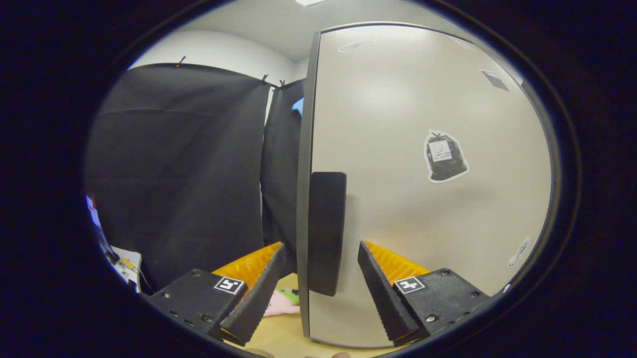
The surface at column 277, row 145 is at a depth of 32.3cm.
